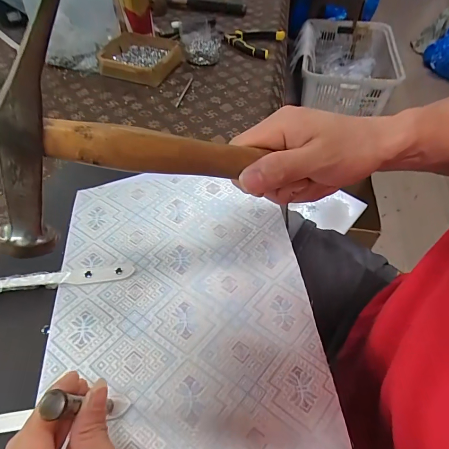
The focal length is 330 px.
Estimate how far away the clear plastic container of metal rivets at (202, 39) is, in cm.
73.4
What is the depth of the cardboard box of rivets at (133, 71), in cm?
65.8
